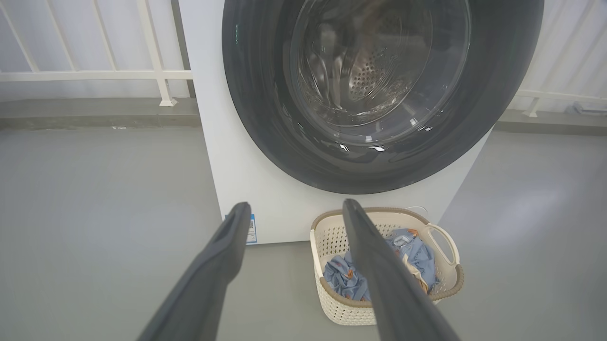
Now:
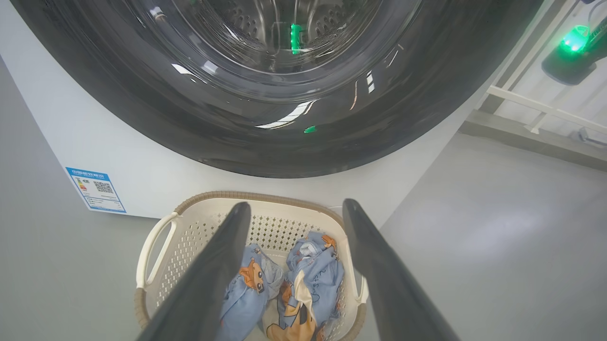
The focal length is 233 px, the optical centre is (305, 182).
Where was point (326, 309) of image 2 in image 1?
[431, 276]
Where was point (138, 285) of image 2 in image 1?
[319, 275]
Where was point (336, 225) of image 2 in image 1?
[414, 219]
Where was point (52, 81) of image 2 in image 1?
[238, 159]
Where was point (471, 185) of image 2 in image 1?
[494, 173]
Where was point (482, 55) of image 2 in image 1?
[499, 99]
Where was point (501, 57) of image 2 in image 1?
[509, 98]
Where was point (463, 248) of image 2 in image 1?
[504, 224]
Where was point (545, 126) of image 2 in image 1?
[541, 108]
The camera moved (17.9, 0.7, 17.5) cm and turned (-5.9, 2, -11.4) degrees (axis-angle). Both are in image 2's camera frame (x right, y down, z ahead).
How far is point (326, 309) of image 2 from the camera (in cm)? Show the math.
Match in image 1: (431, 276)
Lens distortion: small
Corrected for the turn = (431, 276) rotated by (5.9, -2, 11.4) degrees = (399, 269)
Parallax in x = 399 - 326 = 73 px
Pixels from centre = 399 - 305 = 94 px
Depth = (focal length * move right - pixels from centre * move ahead) / parallax = (233 * 17.9 - 94 * 17.5) / 73 = (4170.7 - 1645) / 73 = 2525.7 / 73 = 34.6 cm
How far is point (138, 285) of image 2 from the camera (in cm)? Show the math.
Match in image 1: (319, 275)
Lens distortion: small
Corrected for the turn = (319, 275) rotated by (5.9, -2, 11.4) degrees = (295, 248)
Parallax in x = 295 - 138 = 157 px
Pixels from centre = 295 - 305 = -10 px
Depth = (focal length * move right - pixels from centre * move ahead) / parallax = (233 * 17.9 - (-10) * 17.5) / 157 = (4170.7 - (-175)) / 157 = 4345.7 / 157 = 27.7 cm
